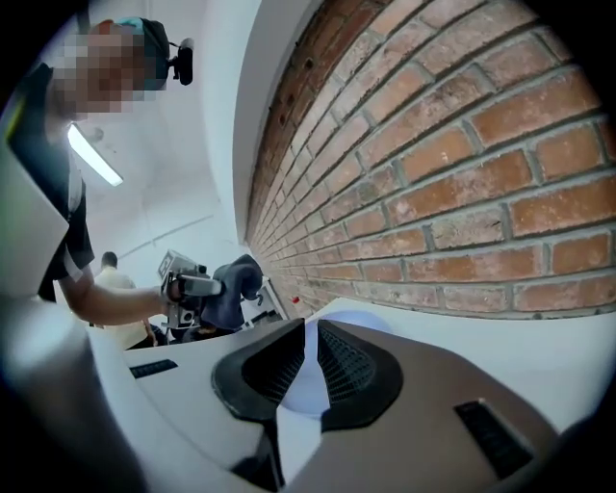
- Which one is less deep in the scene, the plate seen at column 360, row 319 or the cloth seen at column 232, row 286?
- The closer one is the cloth.
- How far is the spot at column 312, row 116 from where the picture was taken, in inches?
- Somewhere near 11 inches.
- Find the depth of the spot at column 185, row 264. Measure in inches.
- Depth: 10 inches.
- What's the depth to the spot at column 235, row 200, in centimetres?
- It's roughly 91 centimetres from the lens.
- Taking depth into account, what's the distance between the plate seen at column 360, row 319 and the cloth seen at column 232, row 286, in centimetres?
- Around 27 centimetres, point to point.
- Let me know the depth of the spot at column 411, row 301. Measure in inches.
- I'd estimate 10 inches.
